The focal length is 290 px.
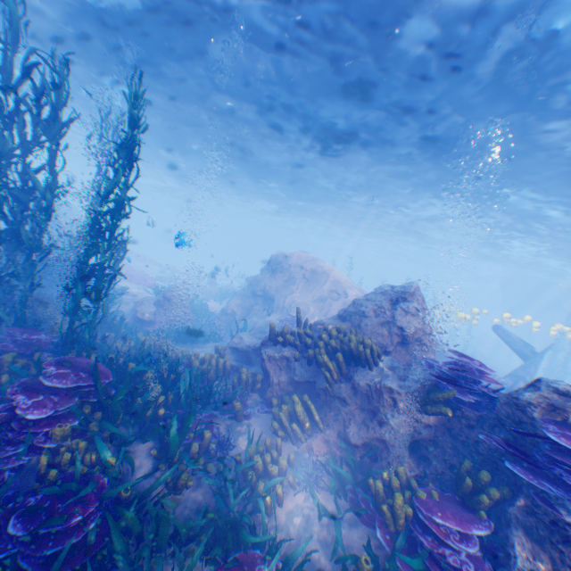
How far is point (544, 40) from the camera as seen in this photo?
8.47 m

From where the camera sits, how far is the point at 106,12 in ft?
39.8

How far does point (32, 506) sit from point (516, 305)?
55.0 m

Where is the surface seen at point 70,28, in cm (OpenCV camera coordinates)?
(-1039, -1242, 1377)

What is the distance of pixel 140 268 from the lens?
31406mm

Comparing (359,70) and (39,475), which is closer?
(39,475)

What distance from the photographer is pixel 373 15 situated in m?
9.12

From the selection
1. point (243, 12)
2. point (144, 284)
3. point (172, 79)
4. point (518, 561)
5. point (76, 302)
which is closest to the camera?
point (518, 561)

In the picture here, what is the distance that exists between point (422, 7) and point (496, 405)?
1092cm

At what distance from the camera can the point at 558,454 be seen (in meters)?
3.76

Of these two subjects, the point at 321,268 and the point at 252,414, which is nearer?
the point at 252,414

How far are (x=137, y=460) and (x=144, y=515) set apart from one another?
1.07m

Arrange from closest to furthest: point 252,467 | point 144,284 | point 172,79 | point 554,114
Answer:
1. point 252,467
2. point 554,114
3. point 172,79
4. point 144,284

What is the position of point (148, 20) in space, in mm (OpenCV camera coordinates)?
(-5730, -11068, 11945)

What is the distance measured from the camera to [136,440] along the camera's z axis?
17.3 feet

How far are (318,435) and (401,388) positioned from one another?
1.96 meters

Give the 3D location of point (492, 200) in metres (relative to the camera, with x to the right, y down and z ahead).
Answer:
(14.33, -5.91, 19.81)

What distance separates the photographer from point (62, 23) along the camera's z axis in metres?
13.6

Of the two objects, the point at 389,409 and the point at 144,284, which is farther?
the point at 144,284

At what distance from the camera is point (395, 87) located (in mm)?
11914

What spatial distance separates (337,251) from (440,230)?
39.9 metres

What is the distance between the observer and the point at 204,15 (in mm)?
10898

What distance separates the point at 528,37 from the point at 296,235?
54778 mm
